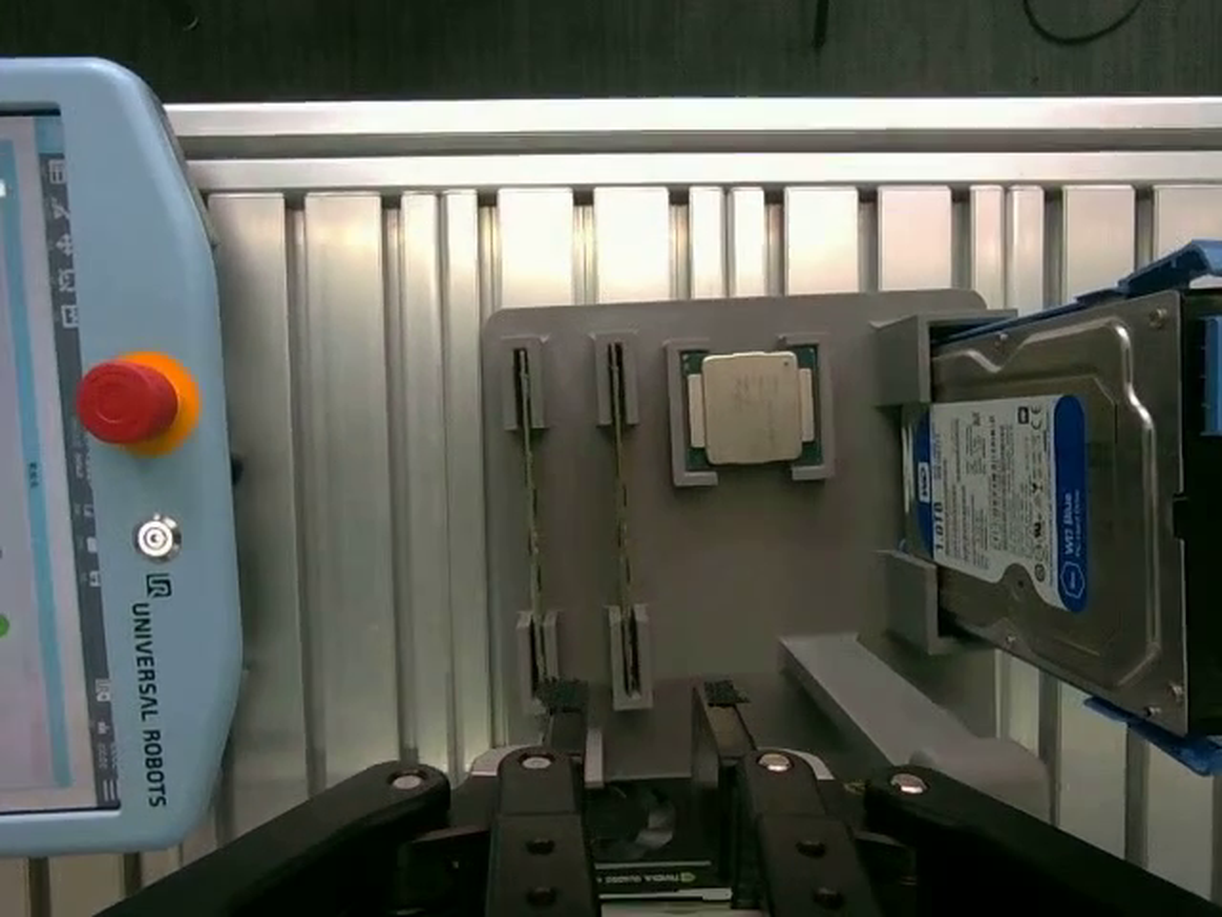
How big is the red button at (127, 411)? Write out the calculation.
Physical size: about 2.8 cm
Endpoints: (127, 362), (127, 444)
Size in the image = 444 - 362 = 82 px
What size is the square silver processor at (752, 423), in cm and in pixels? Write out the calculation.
Physical size: about 4.3 cm
Endpoints: (750, 353), (754, 462)
Size in the image = sqrt((754 - 750)^2 + (462 - 353)^2) = 109 px
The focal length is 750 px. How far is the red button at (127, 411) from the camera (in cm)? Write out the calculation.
Distance from the camera = focal length * physical size / size in the image = 750 * 2.8 / 82 = 25.6 cm
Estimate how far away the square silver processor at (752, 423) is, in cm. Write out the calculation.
Distance from the camera = focal length * physical size / size in the image = 750 * 4.3 / 109 = 29.6 cm
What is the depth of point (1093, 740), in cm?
32.8
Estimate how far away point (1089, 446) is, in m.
0.192
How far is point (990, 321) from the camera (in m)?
0.272
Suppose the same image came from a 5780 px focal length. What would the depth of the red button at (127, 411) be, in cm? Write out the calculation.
Distance from the camera = focal length * physical size / size in the image = 5780 * 2.8 / 82 = 197.4 cm
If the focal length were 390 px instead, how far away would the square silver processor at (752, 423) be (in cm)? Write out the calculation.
Distance from the camera = focal length * physical size / size in the image = 390 * 4.3 / 109 = 15.4 cm
